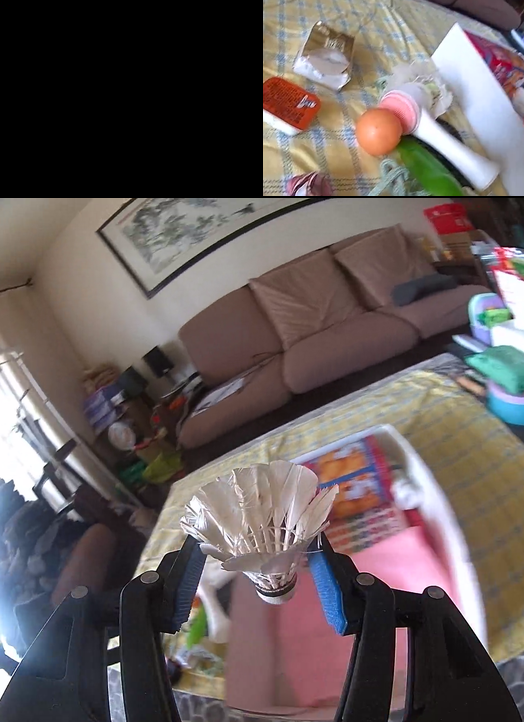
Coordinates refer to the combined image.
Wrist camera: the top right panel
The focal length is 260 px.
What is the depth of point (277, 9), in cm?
28.2
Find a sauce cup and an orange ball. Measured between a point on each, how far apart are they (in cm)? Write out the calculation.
Sauce cup: pixel (286, 105), depth: about 18.7 cm
Orange ball: pixel (379, 131), depth: about 20.0 cm
Offset across the image: about 7.5 cm
Depth offset = 20.0 - 18.7 = 1.3 cm
Straight-line distance = sqrt(offset across the image^2 + depth offset^2) = sqrt(7.5^2 + 1.3^2) = 7.6 cm
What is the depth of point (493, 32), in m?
0.74
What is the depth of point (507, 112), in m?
0.27
